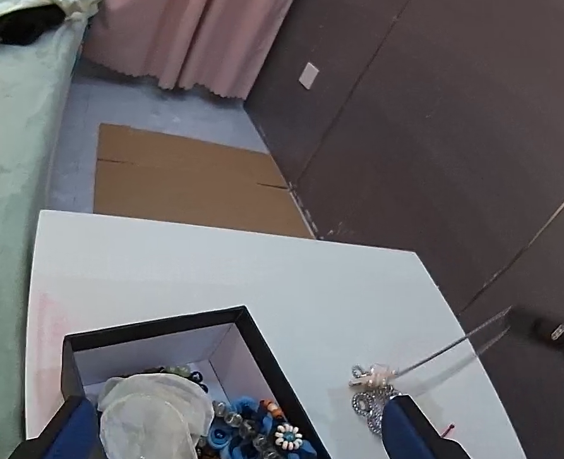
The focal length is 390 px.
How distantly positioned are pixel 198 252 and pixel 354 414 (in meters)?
0.180

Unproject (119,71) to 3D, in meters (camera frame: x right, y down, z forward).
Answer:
(-0.663, -0.701, 1.463)

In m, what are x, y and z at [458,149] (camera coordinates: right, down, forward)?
(0.418, -0.199, 0.843)

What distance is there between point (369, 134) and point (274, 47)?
2.715ft

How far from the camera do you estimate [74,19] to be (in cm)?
70.5

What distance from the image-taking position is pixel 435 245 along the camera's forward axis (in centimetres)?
87.2

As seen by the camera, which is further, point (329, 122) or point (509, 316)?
point (329, 122)

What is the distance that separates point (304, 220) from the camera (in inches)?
51.43

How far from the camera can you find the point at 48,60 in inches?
19.68

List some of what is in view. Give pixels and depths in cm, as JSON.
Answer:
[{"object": "black jewelry box", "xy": [266, 351], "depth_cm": 20.1}, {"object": "white table", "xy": [171, 269], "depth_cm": 28.9}, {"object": "pink butterfly charm", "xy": [373, 380], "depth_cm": 29.9}, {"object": "dark wall", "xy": [487, 105], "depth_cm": 78.0}, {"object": "white pouch", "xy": [152, 446], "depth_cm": 14.7}]

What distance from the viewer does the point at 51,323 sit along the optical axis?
20.6 centimetres

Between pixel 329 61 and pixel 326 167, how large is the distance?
406 mm

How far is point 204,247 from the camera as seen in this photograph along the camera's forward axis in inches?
12.80

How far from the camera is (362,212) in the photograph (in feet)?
3.609

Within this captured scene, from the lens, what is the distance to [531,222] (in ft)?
2.195

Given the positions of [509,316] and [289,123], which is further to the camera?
[289,123]

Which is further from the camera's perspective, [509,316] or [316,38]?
[316,38]

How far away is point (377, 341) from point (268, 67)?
5.231ft
